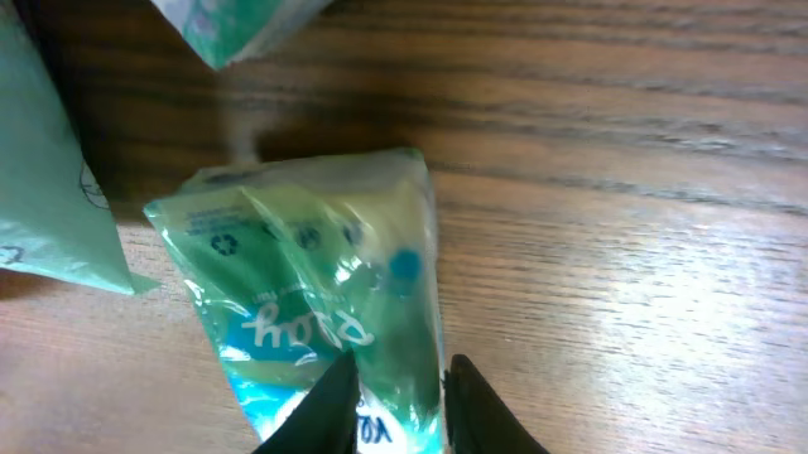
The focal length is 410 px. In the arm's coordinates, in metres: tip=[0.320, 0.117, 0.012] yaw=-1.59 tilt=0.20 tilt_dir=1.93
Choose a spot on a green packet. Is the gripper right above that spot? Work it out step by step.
Green packet: pixel (231, 29)
Going straight down, the gripper lands at: (399, 375)
Error right in the image: about -0.023 m
Error up in the image: about 0.073 m
Image right, in the arm's axes = (cos(yaw), sin(yaw)) = (cos(-1.59), sin(-1.59)) = (-0.019, -1.000)
Image up, in the arm's axes = (-sin(yaw), cos(yaw)) = (1.000, -0.019)
Move = error right * image right + error up * image up = -0.023 * (-0.019, -1.000) + 0.073 * (1.000, -0.019) = (0.073, 0.022) m
Goal = tip + move = (0.320, 0.117) + (0.073, 0.022) = (0.393, 0.139) m
Length of the move = sqrt(0.073^2 + 0.022^2) = 0.076 m
Lined up (within 0.02 m)? 0.076 >= 0.02, so no
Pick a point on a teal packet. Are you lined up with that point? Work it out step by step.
Teal packet: pixel (301, 237)
Going straight down, the gripper lands at: (399, 375)
Error right in the image: about -0.019 m
Error up in the image: about 0.037 m
Image right, in the arm's axes = (cos(yaw), sin(yaw)) = (cos(-1.59), sin(-1.59)) = (-0.019, -1.000)
Image up, in the arm's axes = (-sin(yaw), cos(yaw)) = (1.000, -0.019)
Move = error right * image right + error up * image up = -0.019 * (-0.019, -1.000) + 0.037 * (1.000, -0.019) = (0.037, 0.018) m
Goal = tip + move = (0.320, 0.117) + (0.037, 0.018) = (0.357, 0.135) m
Length of the move = sqrt(0.037^2 + 0.018^2) = 0.041 m
Lined up (within 0.02 m)? 0.041 >= 0.02, so no
